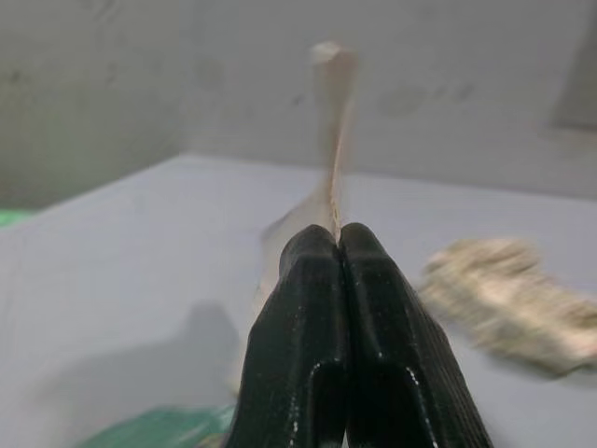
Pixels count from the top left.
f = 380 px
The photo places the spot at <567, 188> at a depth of 790 millimetres.
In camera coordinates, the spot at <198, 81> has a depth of 801 millimetres.
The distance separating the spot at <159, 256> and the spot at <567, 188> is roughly 831 millimetres.
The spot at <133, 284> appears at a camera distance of 283 millimetres.
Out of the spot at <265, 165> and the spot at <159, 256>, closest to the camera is the spot at <159, 256>.
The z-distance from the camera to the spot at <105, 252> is 327 millimetres.
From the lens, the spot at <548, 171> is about 787 millimetres away.
